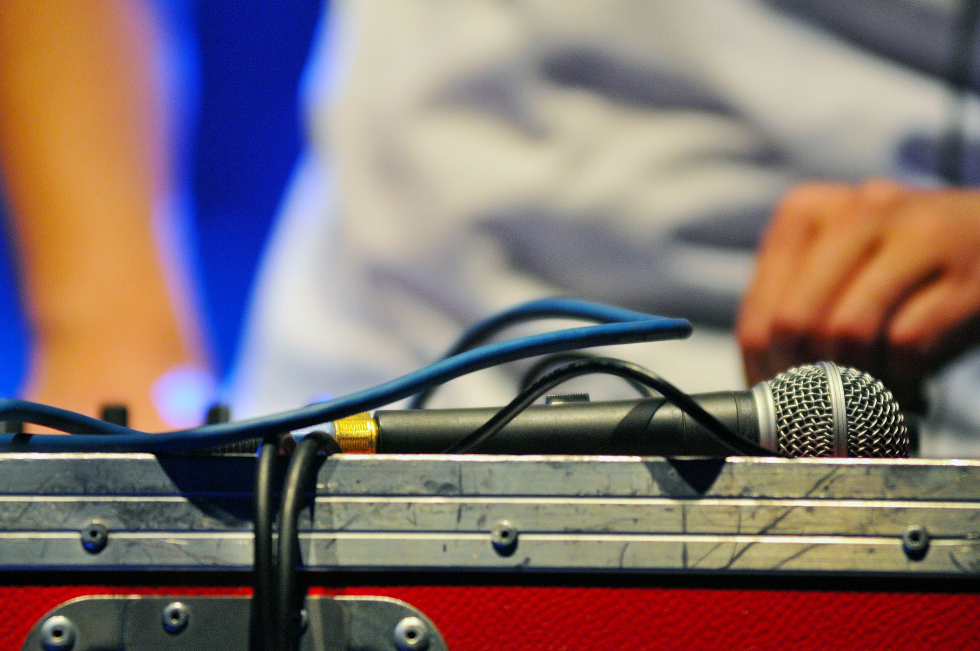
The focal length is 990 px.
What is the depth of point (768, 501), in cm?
30.2
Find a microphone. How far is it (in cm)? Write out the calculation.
Pixel: (665, 428)
Endpoints: (332, 432), (900, 413)
Apparent size = √((900 − 332)² + (432 − 413)²) = 568 px
Real size ≈ 19.2 cm
Distance from the camera = focal length × real size ÷ apparent size = 990 × 19.2 ÷ 568 = 33.5 cm
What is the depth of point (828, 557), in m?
0.30
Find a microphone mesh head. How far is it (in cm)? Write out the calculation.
Pixel: (819, 415)
Endpoints: (773, 401), (907, 430)
Apparent size = √((907 − 773)² + (430 − 401)²) = 137 px
Real size ≈ 4.6 cm
Distance from the camera = focal length × real size ÷ apparent size = 990 × 4.6 ÷ 137 = 33.2 cm
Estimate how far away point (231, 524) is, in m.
0.31
